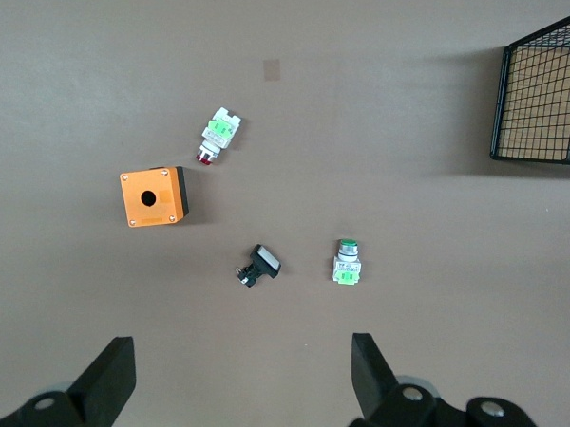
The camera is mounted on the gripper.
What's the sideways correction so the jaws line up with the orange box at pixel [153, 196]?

Left 0.150 metres.

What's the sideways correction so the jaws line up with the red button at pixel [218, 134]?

Left 0.063 metres.

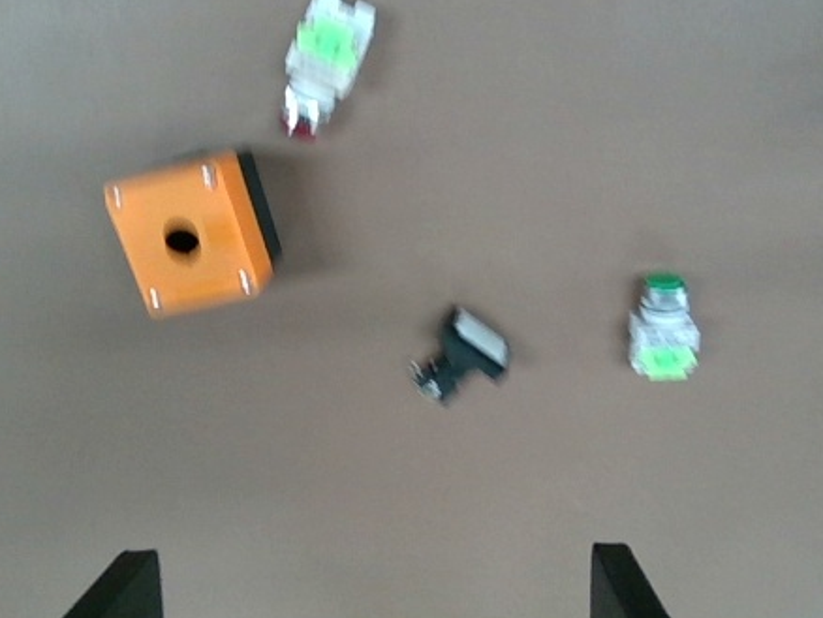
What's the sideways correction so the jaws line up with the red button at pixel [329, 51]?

Left 0.045 metres.

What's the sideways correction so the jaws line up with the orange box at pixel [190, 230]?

Left 0.127 metres.

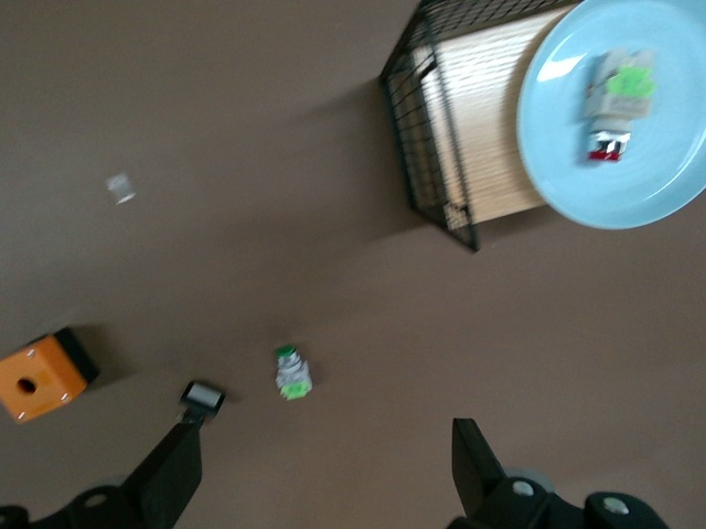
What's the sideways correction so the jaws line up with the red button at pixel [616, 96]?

Right 0.221 metres.

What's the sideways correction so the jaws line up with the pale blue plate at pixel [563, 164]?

Right 0.187 metres.

